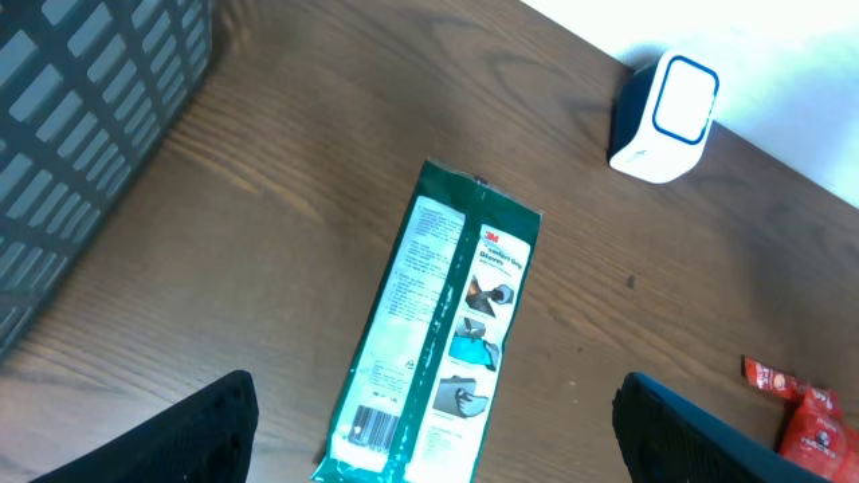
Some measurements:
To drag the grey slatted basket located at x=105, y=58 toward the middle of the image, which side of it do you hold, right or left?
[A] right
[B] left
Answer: [A]
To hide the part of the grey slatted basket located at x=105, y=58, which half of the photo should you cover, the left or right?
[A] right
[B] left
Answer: [B]
